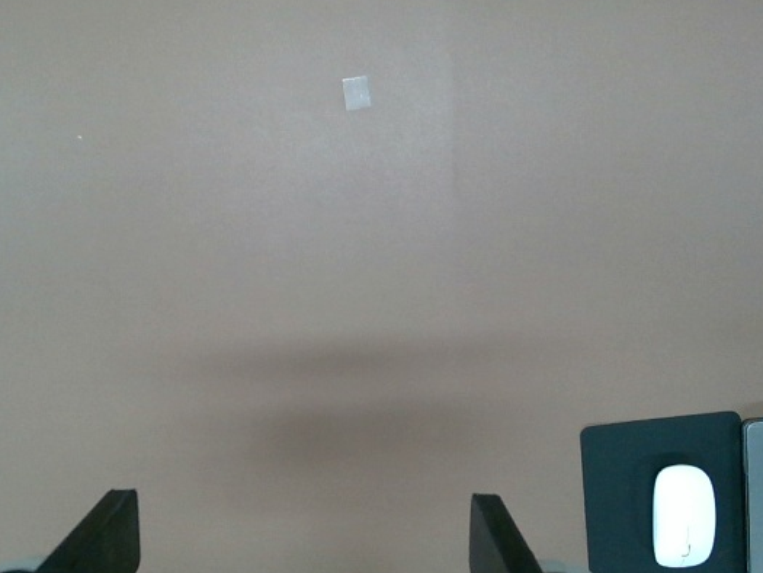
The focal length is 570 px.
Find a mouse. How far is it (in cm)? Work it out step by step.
Pixel: (683, 493)
Opposite edges: (653, 516), (715, 516)
Apparent size = 715 − 653 = 62 px
Actual size ≈ 6.2 cm
Depth = focal length × actual size ÷ apparent size = 570 × 6.2 ÷ 62 = 57.0 cm
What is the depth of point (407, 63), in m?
0.535
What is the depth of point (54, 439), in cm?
60.3
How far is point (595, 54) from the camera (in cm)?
52.7
